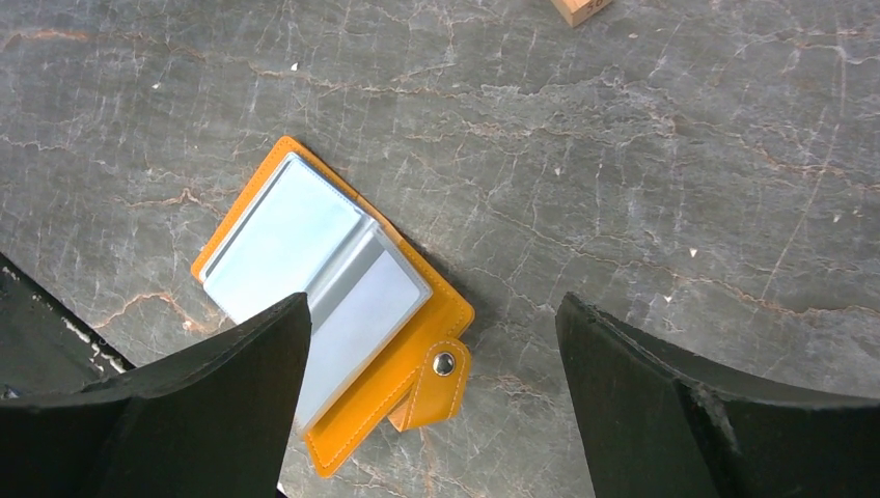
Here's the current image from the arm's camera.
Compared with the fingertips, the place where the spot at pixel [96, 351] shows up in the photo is lower.
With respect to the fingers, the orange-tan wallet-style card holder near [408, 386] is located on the left.
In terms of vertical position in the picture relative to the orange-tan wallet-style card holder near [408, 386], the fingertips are further up.
